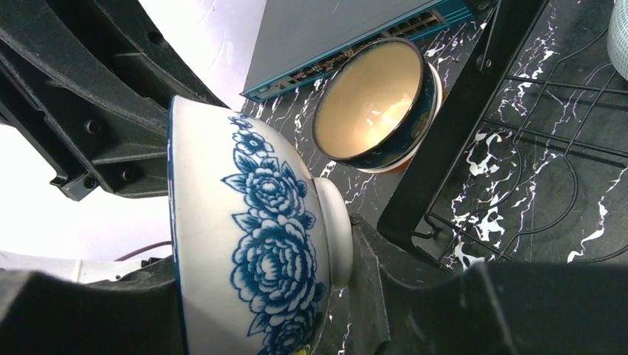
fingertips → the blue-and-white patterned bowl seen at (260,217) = 0.068 m
